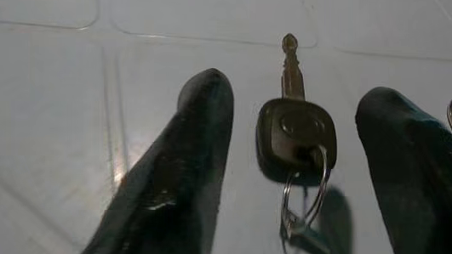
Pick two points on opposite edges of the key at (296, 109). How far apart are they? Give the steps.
Real span ≈ 2.6 cm
Opposite edges: (260, 109), (324, 109)
Span in pixels = 324 - 260 = 64 px
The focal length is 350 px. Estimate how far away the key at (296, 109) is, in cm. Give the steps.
Distance from the camera = focal length × real span / span in pixels = 350 × 2.6 / 64 = 14.2 cm
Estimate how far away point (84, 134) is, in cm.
11.8
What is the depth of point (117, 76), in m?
0.13
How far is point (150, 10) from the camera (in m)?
0.16
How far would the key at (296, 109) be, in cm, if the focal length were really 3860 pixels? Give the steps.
Distance from the camera = focal length × real span / span in pixels = 3860 × 2.6 / 64 = 156.8 cm
